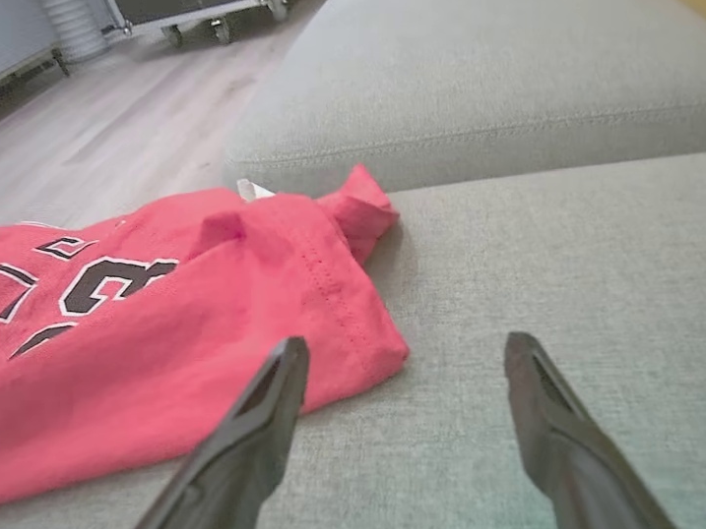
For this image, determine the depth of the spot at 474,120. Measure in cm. 44.2 cm.
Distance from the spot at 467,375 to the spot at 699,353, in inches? 3.1 in.
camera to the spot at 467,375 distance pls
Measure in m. 0.167 m.
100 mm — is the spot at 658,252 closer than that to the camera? No.
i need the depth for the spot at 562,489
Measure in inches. 2.8 in.
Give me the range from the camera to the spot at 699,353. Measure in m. 0.152 m.
